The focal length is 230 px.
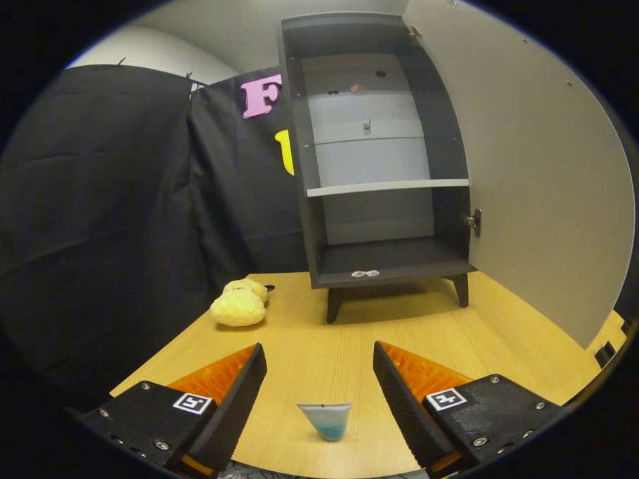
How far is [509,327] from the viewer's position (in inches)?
11.42

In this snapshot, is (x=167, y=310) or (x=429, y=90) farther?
(x=167, y=310)

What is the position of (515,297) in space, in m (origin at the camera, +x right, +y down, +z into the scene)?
(0.462, 0.147, 0.377)

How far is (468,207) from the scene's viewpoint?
39.3 centimetres

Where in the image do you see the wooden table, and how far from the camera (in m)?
(498, 318), 0.329 m

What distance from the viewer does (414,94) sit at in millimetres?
538

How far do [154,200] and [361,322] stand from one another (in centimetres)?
92.9

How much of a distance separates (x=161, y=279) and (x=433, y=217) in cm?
100.5

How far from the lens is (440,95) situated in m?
0.39

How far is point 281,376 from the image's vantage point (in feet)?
1.00

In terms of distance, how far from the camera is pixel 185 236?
880 millimetres

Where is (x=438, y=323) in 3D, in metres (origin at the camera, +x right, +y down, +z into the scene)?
(0.233, 0.185, 0.377)

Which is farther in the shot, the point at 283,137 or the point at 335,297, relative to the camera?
the point at 283,137

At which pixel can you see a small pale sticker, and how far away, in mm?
[362,273], 428 mm

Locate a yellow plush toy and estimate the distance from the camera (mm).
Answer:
(240, 304), 457 mm

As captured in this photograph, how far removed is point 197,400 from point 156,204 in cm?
98.8

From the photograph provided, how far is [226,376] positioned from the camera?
94 mm

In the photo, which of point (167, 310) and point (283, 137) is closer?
point (167, 310)

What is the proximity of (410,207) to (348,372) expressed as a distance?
20.64 inches

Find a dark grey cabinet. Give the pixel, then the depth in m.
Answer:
(382,165), 0.635 m

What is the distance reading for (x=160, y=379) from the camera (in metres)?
0.28
